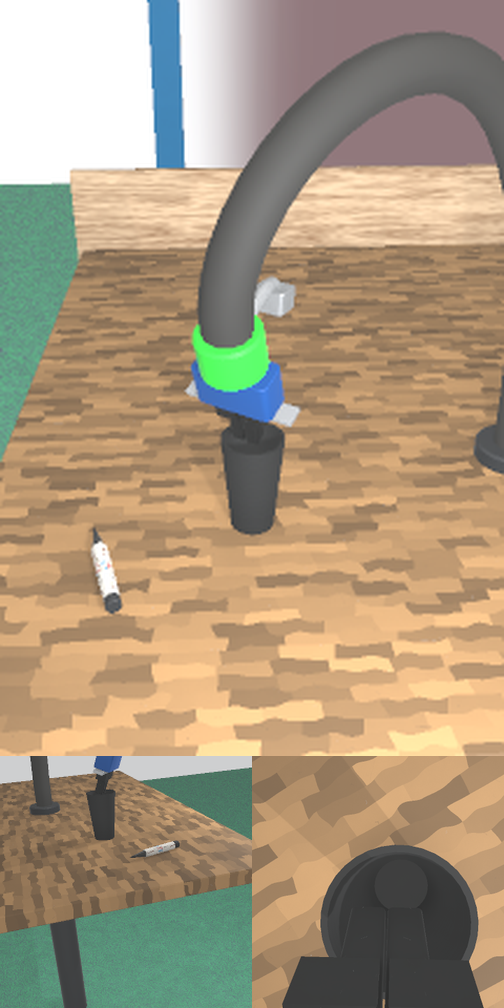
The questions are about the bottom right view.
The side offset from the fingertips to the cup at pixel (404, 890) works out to 1.1 cm to the right.
